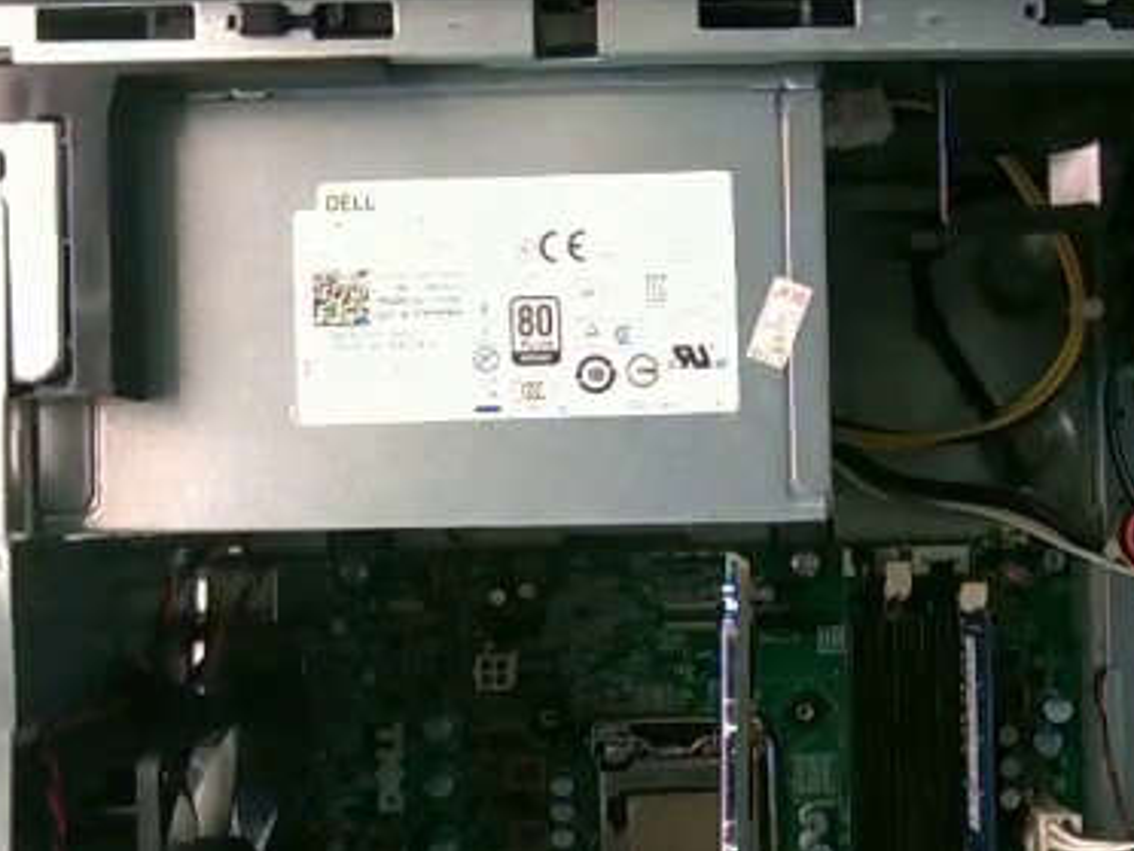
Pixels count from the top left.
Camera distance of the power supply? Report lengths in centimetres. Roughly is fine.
21
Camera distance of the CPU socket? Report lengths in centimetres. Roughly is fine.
35
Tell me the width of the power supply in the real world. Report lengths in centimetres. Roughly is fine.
8
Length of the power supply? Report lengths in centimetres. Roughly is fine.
12
